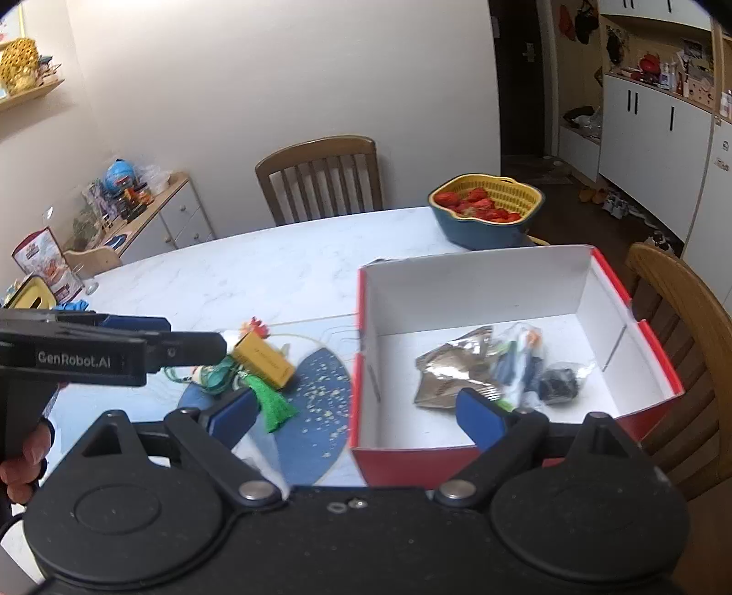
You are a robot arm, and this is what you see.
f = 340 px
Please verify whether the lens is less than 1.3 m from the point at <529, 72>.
No
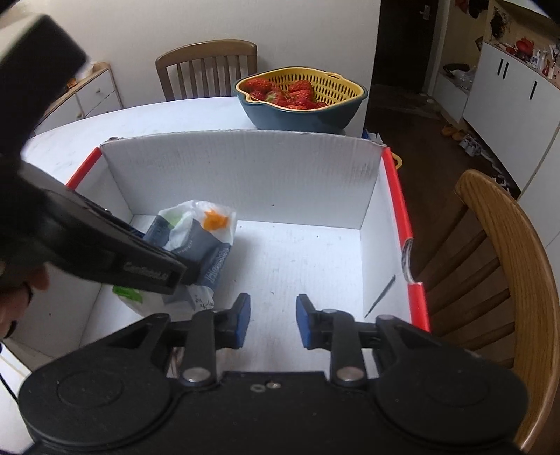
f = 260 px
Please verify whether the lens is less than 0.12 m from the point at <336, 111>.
No
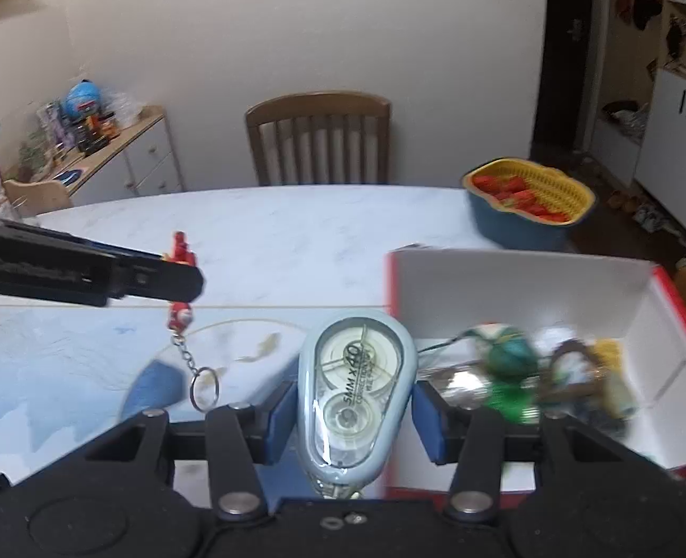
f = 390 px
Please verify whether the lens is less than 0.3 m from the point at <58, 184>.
No
